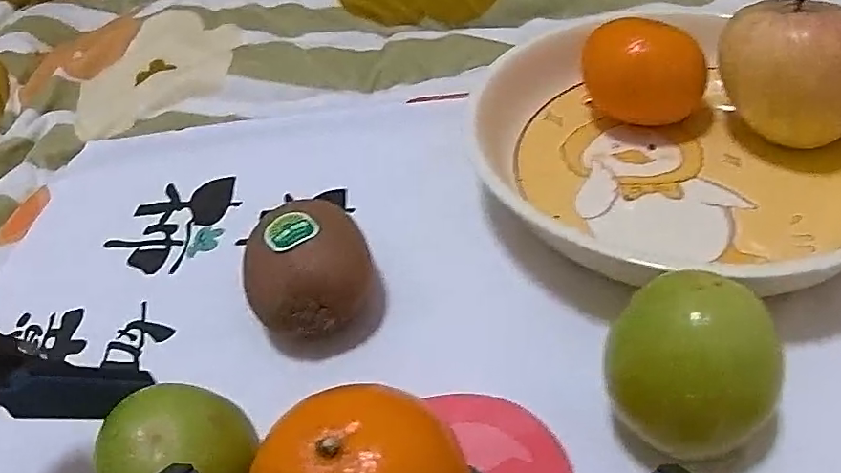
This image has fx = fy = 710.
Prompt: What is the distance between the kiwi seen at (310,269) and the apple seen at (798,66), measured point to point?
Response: About 206 mm.

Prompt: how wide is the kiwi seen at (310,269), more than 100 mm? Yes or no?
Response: No.

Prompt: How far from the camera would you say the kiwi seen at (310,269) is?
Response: About 246 mm.

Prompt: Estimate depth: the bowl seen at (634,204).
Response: About 279 mm.

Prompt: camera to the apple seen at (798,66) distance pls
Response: About 243 mm.

